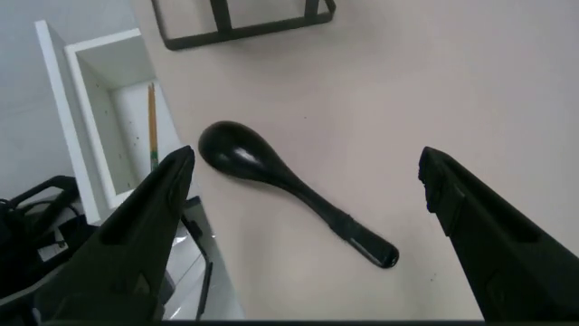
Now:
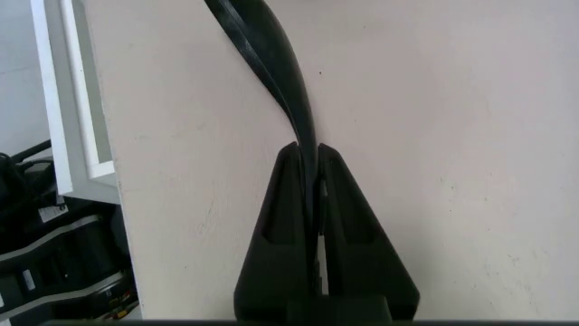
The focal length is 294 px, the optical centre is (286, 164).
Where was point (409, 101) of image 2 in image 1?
[350, 130]
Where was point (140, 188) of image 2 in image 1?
[216, 188]
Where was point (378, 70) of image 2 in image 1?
[332, 114]
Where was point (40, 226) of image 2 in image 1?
[41, 265]
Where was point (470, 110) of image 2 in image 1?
[382, 131]
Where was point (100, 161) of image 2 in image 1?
[117, 193]
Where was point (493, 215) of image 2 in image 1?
[398, 184]
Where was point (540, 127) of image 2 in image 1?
[418, 136]
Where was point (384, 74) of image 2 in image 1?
[335, 116]
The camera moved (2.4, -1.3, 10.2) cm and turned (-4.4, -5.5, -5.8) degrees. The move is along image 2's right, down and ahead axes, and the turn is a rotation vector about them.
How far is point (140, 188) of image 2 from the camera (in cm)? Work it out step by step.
Same point in image 1: (216, 188)
Lens distortion: small
Corrected for the turn = (216, 188) rotated by (4.4, 5.5, 5.8) degrees = (244, 160)
Shift in x = 244 - 140 = 104 px
Pixels from centre = 244 - 286 = -42 px
Depth = (focal length · move right - pixels from centre · move ahead) / shift = (294 · 2.4 - (-42) · 10.2) / 104 = (705.6 - (-428.4)) / 104 = 1134 / 104 = 10.9 cm
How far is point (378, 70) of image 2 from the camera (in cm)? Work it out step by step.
Same point in image 1: (332, 114)
Lens distortion: small
Corrected for the turn = (332, 114) rotated by (4.4, 5.5, 5.8) degrees = (369, 96)
Shift in y = 96 - 70 = 26 px
Pixels from centre = 96 - 164 = -68 px
Depth = (focal length · move down - pixels from centre · move ahead) / shift = (294 · (-1.3) - (-68) · 10.2) / 26 = (-382.2 - (-693.6)) / 26 = 311.4 / 26 = 12.0 cm
